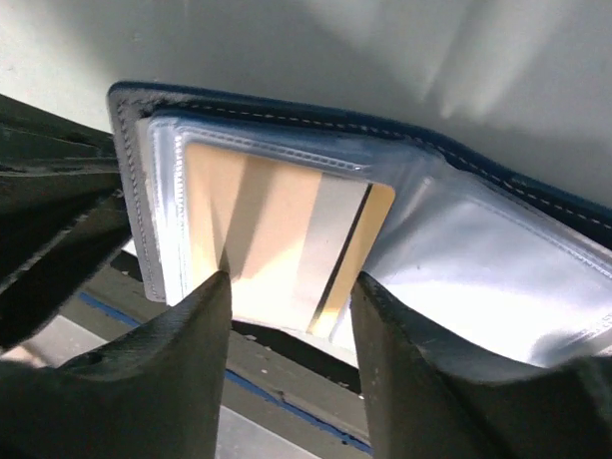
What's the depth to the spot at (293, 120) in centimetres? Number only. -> 10.7
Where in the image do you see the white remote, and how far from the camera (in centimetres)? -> not in this picture
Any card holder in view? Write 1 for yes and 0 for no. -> 1
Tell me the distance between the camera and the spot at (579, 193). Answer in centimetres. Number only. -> 10.6
